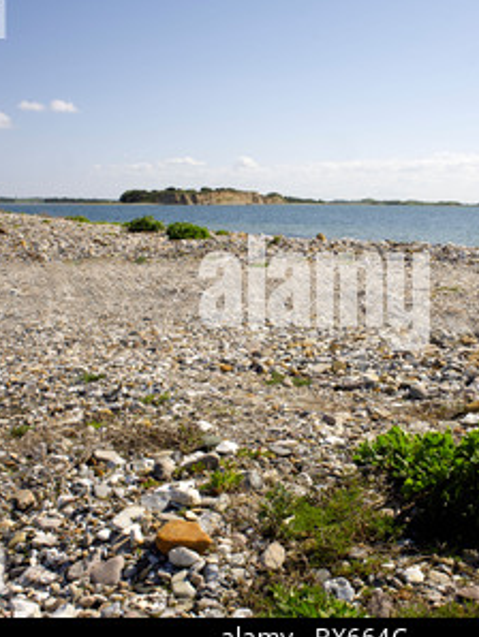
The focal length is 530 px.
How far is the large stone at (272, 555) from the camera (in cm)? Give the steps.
Edges: (274, 541), (274, 569)
Physical size ≈ 23.4 cm
Apparent size = 569 − 541 = 28 px
Depth = focal length × physical size / apparent size = 530 × 23.4 / 28 = 442.9 cm
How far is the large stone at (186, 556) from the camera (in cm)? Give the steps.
Edges: (167, 557), (201, 557)
Physical size ≈ 28.1 cm
Apparent size = 201 − 167 = 34 px
Depth = focal length × physical size / apparent size = 530 × 28.1 / 34 = 438.0 cm
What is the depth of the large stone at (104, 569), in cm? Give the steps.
Edges: (88, 571), (122, 571)
Physical size ≈ 27.3 cm
Apparent size = 122 − 88 = 34 px
Depth = focal length × physical size / apparent size = 530 × 27.3 / 34 = 425.6 cm
